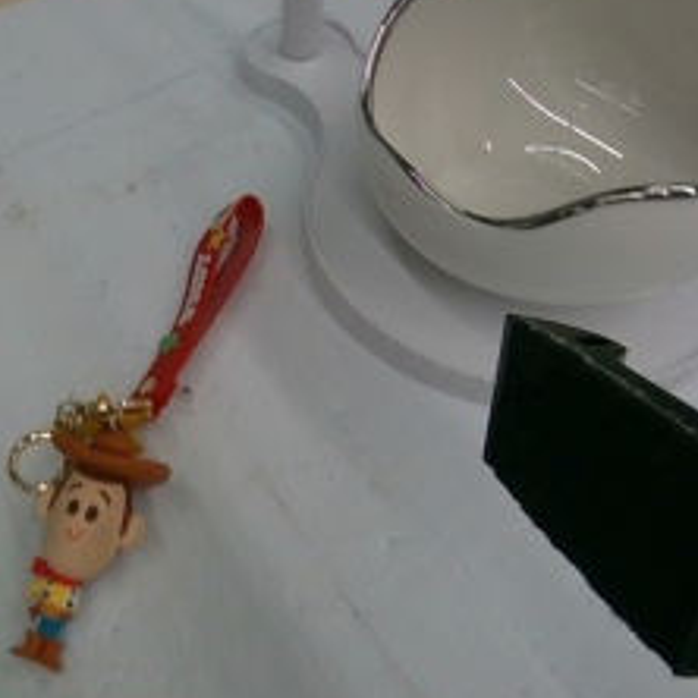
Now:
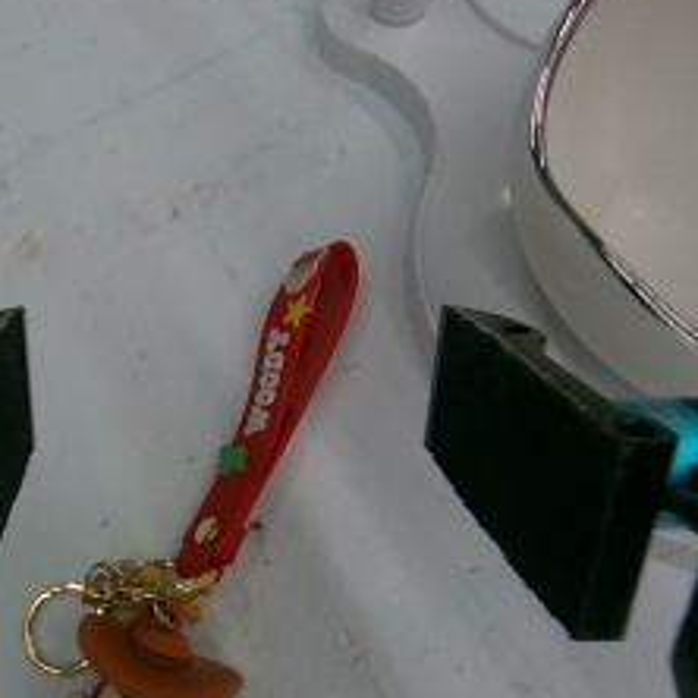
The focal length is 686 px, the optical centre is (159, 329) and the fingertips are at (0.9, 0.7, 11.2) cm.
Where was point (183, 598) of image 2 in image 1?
[130, 424]
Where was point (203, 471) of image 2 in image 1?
[148, 353]
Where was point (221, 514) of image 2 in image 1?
[159, 374]
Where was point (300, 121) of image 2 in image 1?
[227, 126]
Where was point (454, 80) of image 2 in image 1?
[336, 93]
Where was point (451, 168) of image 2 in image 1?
[333, 152]
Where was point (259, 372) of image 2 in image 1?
[190, 284]
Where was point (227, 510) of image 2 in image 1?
[164, 372]
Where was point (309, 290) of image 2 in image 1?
[226, 226]
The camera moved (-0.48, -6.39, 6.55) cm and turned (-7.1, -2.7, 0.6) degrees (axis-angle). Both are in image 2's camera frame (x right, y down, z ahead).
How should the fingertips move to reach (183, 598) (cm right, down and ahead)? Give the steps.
Match in image 1: (130, 424)
Lens distortion: small
With the camera's turn undone = (130, 424) rotated by (7.1, 2.7, -0.6) degrees = (163, 338)
Parallax in y = 338 − 598 = -260 px
Pixels from centre = 338 − 329 = 9 px
Depth = (focal length × move down − pixels from centre × move ahead) ÷ parallax = (686 × (-6.39) − 9 × 6.55) ÷ (-260) = (-4383.54 − 58.95) ÷ (-260) = -4442.49 ÷ (-260) = 17.1 cm
Right of the camera = (x − centre x) × depth ÷ focal length = (183 − 159) × 17.1 ÷ 686 = 0.6 cm
Down from the camera = (y − centre y) × depth ÷ focal length = (598 − 329) × 17.1 ÷ 686 = 6.7 cm
From the fingertips = (right, down, depth) − fingertips = (0.6, 6.7, 17.1) − (0.9, 0.7, 11.2) = (-0.3, 6.0, 5.9) cm
Would the fingertips close on that exact spot? no
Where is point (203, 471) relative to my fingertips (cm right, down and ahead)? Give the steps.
Match in image 1: (148, 353)
Lens distortion: small
With the camera's turn undone = (148, 353) rotated by (7.1, 2.7, -0.6) degrees = (180, 268)
Parallax in y = 268 − 471 = -203 px
Pixels from centre = 268 − 329 = -61 px
Depth = (focal length × move down − pixels from centre × move ahead) ÷ parallax = (686 × (-6.39) − (-61) × 6.55) ÷ (-203) = (-4383.54 − (-399.55)) ÷ (-203) = -3983.99 ÷ (-203) = 19.6 cm
Right of the camera = (x − centre x) × depth ÷ focal length = (203 − 159) × 19.6 ÷ 686 = 1.3 cm
Down from the camera = (y − centre y) × depth ÷ focal length = (471 − 329) × 19.6 ÷ 686 = 4.1 cm
From the fingertips = (right, down, depth) − fingertips = (1.3, 4.1, 19.6) − (0.9, 0.7, 11.2) = (0.4, 3.4, 8.4) cm
Would the fingertips close on that exact spot? no
